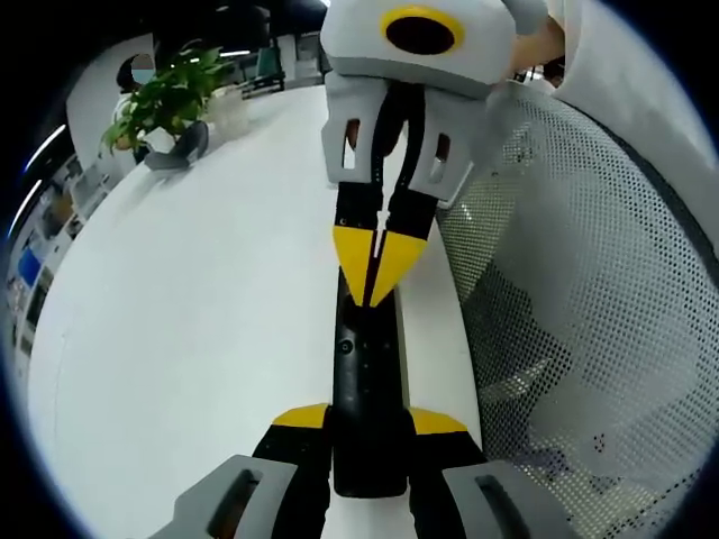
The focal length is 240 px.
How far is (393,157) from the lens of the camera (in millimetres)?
293

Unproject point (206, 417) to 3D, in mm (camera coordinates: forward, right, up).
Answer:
(111, -110, -85)

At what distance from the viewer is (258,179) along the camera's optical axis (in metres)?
0.27

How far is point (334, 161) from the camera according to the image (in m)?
0.10

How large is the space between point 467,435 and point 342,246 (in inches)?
4.02

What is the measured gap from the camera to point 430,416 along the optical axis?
0.09m

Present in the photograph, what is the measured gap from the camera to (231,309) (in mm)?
158

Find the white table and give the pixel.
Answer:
(190,336)

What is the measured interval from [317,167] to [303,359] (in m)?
0.25

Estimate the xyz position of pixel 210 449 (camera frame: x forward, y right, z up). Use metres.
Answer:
(0.099, -0.104, -0.103)

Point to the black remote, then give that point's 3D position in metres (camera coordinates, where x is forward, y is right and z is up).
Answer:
(366,382), at (0.119, -0.003, -0.049)

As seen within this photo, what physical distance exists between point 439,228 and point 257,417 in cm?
22.3

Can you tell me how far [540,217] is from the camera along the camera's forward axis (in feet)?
0.44

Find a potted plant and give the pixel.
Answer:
(170,100)

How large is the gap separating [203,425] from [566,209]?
0.917ft

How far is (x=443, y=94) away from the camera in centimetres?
8.2

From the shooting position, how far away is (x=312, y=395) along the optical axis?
0.13 meters

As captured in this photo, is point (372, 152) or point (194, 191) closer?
point (372, 152)

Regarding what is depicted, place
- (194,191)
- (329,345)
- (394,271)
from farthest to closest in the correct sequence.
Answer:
(194,191) → (329,345) → (394,271)

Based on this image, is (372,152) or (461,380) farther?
(461,380)
